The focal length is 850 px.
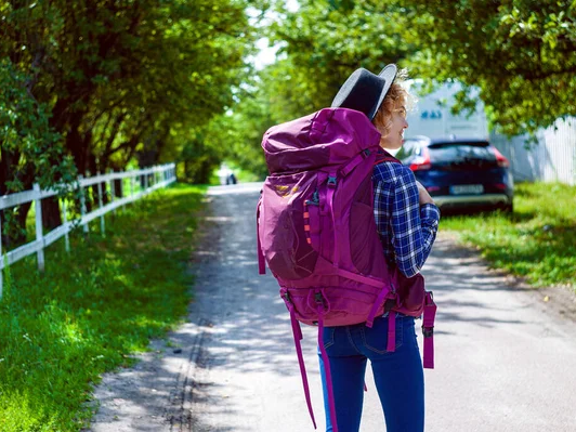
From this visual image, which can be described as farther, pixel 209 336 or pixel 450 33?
pixel 450 33

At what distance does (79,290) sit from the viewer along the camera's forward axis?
895 centimetres

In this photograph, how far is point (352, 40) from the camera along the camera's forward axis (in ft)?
60.9

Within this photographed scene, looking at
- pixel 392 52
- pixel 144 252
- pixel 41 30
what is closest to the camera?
pixel 41 30

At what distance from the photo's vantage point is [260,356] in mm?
6815

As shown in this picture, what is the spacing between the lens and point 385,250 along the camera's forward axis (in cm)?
294

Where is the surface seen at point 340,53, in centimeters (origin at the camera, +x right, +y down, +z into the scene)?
(118, -365, 1913)

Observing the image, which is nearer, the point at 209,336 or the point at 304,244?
the point at 304,244

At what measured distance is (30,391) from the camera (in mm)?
5189

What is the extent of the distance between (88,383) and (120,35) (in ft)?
26.1

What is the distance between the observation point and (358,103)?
3.02 meters

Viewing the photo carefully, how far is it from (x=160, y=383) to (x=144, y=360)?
0.67m

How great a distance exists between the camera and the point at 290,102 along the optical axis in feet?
153

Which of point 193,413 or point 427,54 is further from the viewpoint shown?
point 427,54

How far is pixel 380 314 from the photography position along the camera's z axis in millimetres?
2891

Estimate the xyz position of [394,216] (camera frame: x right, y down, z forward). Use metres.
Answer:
(0.35, 0.00, 2.83)

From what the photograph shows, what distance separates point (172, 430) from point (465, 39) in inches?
316

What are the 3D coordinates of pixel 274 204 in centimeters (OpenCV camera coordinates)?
(-5, -4, 287)

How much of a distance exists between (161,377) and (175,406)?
2.41 feet

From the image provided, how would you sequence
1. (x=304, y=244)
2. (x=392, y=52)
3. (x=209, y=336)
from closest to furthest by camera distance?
(x=304, y=244), (x=209, y=336), (x=392, y=52)

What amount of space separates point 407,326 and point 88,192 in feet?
40.4

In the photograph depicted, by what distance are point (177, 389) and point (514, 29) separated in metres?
5.82

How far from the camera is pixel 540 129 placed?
23.0m
